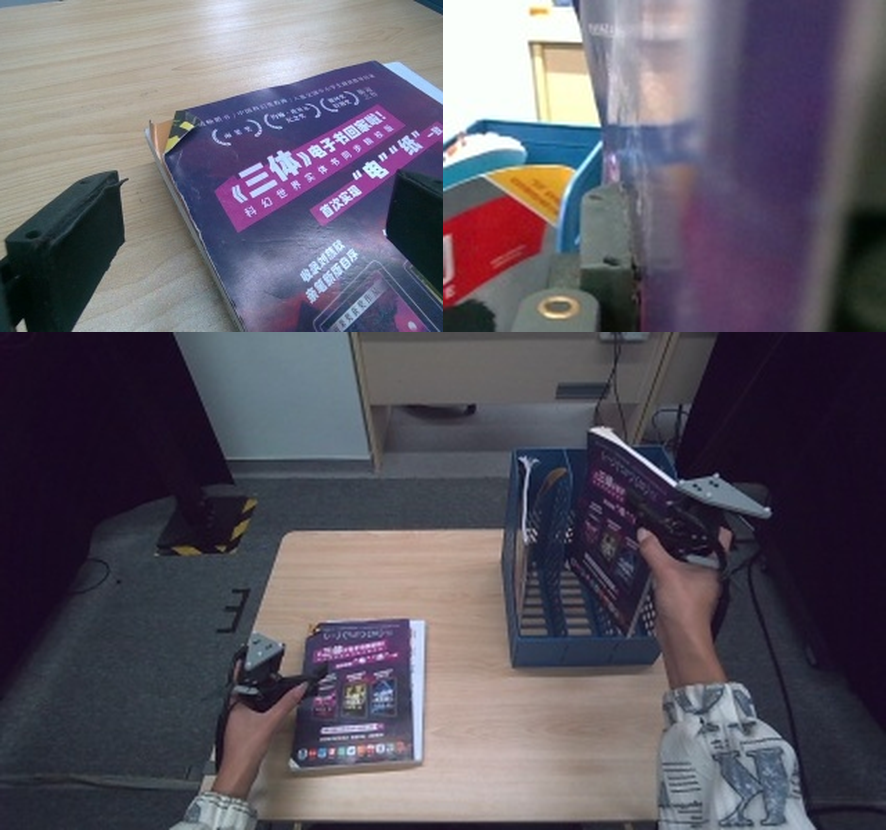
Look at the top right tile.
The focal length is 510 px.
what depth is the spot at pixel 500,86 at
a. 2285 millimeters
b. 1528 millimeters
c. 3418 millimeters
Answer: b
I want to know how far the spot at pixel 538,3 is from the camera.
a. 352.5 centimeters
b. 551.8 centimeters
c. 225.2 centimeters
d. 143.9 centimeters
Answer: d
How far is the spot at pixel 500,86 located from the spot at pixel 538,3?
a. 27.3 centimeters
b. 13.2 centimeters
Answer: a
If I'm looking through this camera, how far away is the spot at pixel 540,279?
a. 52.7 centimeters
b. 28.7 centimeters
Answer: b
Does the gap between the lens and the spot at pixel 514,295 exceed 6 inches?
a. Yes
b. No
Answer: a
